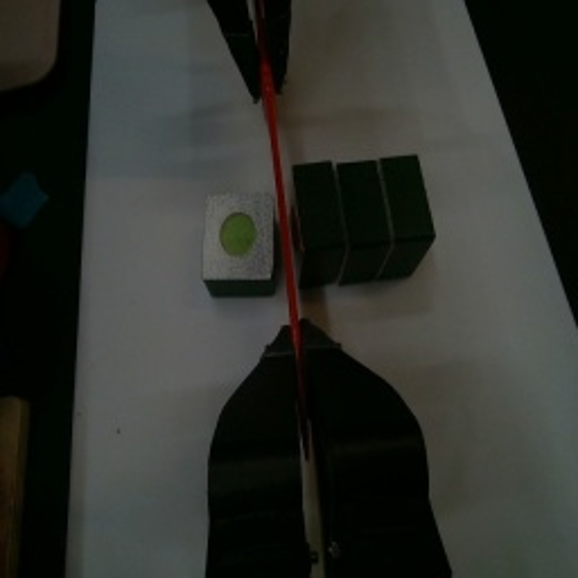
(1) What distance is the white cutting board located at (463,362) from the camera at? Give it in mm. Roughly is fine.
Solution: 183
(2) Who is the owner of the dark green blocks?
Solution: The photo cannot show that.
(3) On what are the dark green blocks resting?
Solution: On a white board
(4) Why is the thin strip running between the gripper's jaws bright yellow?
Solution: The thin strip between the jaws is red, not yellow.
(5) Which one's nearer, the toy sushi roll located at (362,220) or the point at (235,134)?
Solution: toy sushi roll located at (362,220)
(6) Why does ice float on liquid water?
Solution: Ice floats because it is less dense than liquid water.
